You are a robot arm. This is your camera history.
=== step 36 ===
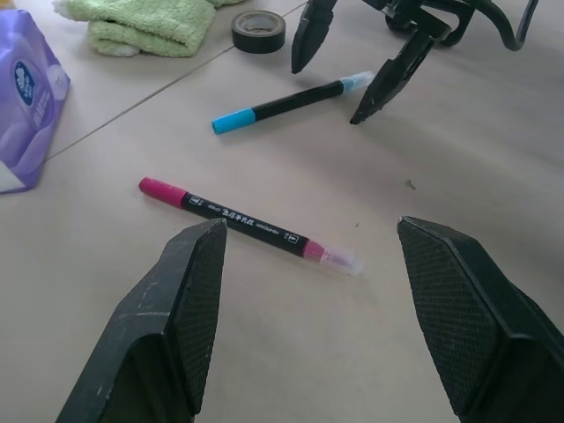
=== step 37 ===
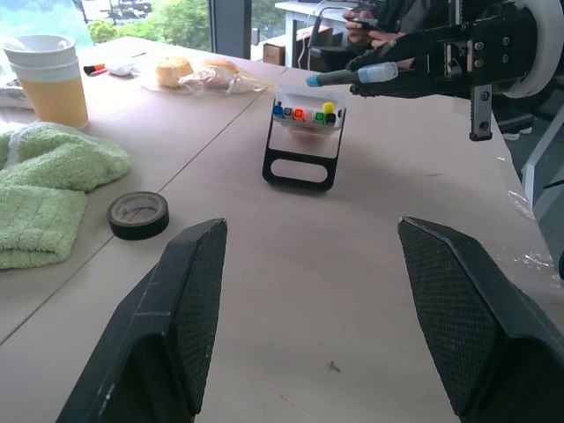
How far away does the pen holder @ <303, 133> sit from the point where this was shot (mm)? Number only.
360

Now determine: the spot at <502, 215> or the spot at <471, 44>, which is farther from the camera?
spot at <502, 215>

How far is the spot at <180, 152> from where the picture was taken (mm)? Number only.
407

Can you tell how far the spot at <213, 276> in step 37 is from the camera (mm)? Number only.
85

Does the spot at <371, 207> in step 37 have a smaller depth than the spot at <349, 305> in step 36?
No.

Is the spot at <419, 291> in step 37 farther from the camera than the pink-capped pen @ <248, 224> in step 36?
No.

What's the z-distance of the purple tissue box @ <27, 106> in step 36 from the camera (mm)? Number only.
213

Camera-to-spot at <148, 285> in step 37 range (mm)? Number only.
66

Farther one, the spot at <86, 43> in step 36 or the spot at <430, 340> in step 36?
spot at <86, 43> in step 36

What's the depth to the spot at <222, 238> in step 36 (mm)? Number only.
96

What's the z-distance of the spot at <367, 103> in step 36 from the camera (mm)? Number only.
249

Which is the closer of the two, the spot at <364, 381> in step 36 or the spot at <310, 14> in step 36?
spot at <364, 381> in step 36

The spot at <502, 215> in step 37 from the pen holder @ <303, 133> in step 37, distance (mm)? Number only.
226

